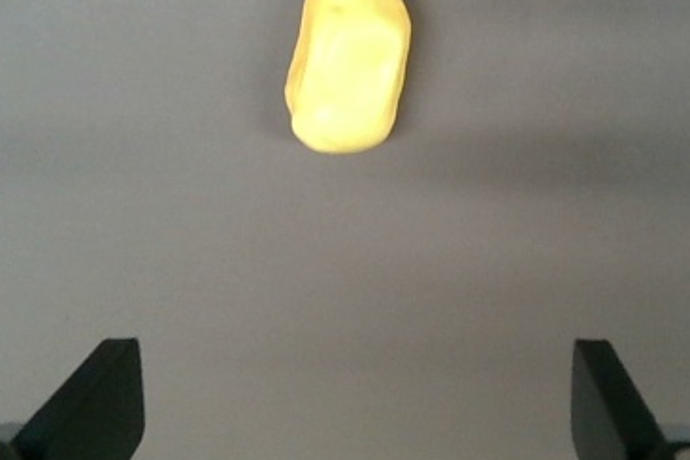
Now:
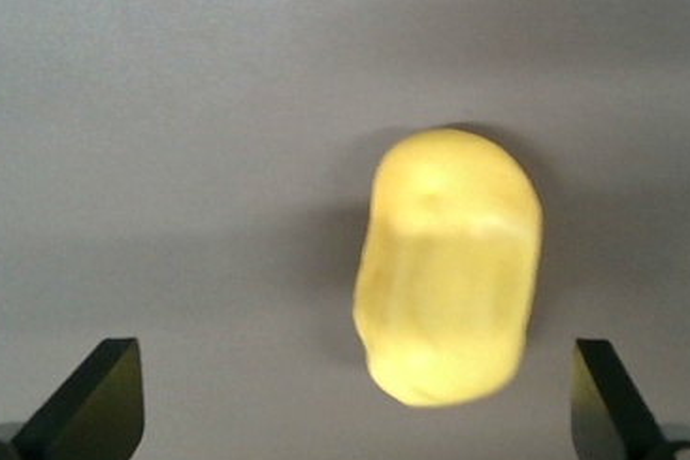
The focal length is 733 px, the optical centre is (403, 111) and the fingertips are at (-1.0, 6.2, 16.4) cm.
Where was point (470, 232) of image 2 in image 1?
[360, 31]
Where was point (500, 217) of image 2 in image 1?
[381, 24]
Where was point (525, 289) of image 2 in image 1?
[396, 73]
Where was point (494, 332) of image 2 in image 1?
[376, 102]
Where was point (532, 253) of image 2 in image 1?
[402, 49]
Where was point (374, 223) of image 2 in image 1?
[302, 25]
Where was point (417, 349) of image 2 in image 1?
[323, 109]
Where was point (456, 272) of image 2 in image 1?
[350, 58]
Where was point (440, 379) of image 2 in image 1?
[338, 132]
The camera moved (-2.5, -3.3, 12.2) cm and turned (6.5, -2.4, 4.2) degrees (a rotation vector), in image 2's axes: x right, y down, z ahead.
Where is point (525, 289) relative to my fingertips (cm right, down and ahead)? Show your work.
In image 1: (396, 73)
Lens distortion: small
Corrected for the turn = (396, 73) rotated by (-6.5, 2.4, -4.2) degrees = (427, 156)
Parallax in y = 156 − 289 = -133 px
Pixels from centre = 156 − 111 = 45 px
Depth = (focal length × move down − pixels from centre × move ahead) ÷ parallax = (733 × (-3.3) − 45 × 12.2) ÷ (-133) = (-2418.9 − 549) ÷ (-133) = -2967.9 ÷ (-133) = 22.3 cm
Right of the camera = (x − centre x) × depth ÷ focal length = (525 − 403) × 22.3 ÷ 733 = 3.7 cm
Down from the camera = (y − centre y) × depth ÷ focal length = (289 − 111) × 22.3 ÷ 733 = 5.4 cm
Offset = (right, down, depth) − fingertips = (3.7, 5.4, 22.3) − (-1.0, 6.2, 16.4) = (4.7, -0.8, 5.9) cm
Between the fingers? no
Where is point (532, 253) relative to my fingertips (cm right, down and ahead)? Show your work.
In image 1: (402, 49)
Lens distortion: small
Corrected for the turn = (402, 49) rotated by (-6.5, 2.4, -4.2) degrees = (431, 131)
Parallax in y = 131 − 253 = -122 px
Pixels from centre = 131 − 111 = 20 px
Depth = (focal length × move down − pixels from centre × move ahead) ÷ parallax = (733 × (-3.3) − 20 × 12.2) ÷ (-122) = (-2418.9 − 244) ÷ (-122) = -2662.9 ÷ (-122) = 21.8 cm
Right of the camera = (x − centre x) × depth ÷ focal length = (532 − 403) × 21.8 ÷ 733 = 3.8 cm
Down from the camera = (y − centre y) × depth ÷ focal length = (253 − 111) × 21.8 ÷ 733 = 4.2 cm
Offset = (right, down, depth) − fingertips = (3.8, 4.2, 21.8) − (-1.0, 6.2, 16.4) = (4.8, -2.0, 5.4) cm
Between the fingers? no
